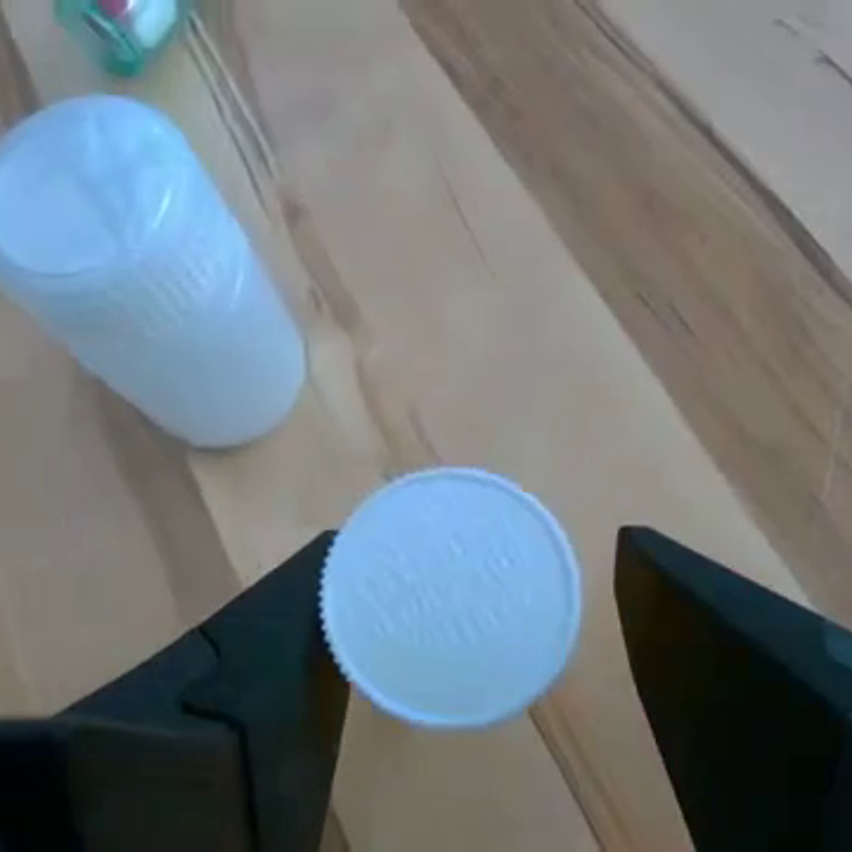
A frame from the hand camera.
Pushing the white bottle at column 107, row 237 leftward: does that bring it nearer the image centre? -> no
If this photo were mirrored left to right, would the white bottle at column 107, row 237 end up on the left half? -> no
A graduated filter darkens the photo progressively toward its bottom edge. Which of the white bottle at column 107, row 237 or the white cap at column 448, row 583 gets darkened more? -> the white cap
